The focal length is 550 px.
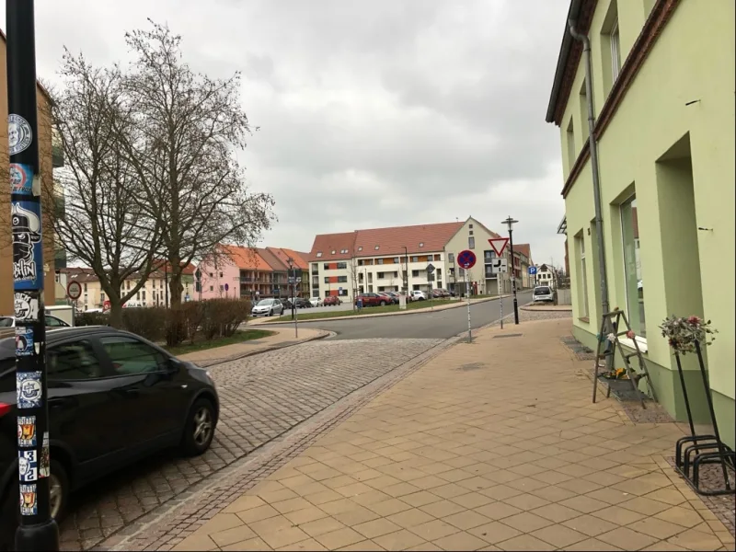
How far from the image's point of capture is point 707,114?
14.5 ft

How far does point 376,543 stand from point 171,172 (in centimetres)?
2111

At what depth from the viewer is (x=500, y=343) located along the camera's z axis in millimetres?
15516

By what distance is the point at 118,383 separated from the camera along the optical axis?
4.95 metres

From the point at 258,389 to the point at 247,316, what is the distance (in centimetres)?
1411

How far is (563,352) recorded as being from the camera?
1245 centimetres

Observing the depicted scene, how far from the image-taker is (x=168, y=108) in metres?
23.6

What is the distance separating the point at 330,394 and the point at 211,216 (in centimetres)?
1600

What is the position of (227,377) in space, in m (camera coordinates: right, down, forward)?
(-3.12, 2.26, 12.22)

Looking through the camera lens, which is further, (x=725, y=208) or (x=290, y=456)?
(x=290, y=456)

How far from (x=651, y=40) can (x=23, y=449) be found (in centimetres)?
662

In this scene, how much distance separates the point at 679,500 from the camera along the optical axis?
390 cm

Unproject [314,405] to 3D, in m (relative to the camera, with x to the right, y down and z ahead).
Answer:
(-0.85, 2.04, 8.68)

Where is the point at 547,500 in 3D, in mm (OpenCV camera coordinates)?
(1342, 1672, 4105)

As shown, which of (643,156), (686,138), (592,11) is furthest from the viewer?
(592,11)

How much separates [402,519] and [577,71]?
34.8 ft

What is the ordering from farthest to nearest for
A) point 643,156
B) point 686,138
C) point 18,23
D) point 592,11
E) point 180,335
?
point 180,335 → point 592,11 → point 643,156 → point 686,138 → point 18,23

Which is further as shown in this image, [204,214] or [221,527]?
[204,214]

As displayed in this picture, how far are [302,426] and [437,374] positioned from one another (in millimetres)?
4071

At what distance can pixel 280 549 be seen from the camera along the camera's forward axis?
3.54 metres

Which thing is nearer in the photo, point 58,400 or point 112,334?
point 58,400

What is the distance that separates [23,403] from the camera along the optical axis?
3.45m

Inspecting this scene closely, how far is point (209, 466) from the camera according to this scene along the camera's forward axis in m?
5.66
